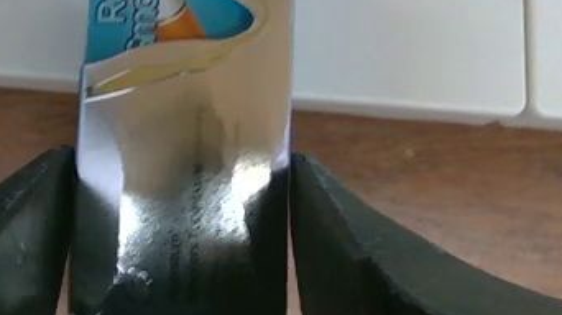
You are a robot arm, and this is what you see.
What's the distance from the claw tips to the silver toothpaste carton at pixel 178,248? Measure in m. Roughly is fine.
0.02
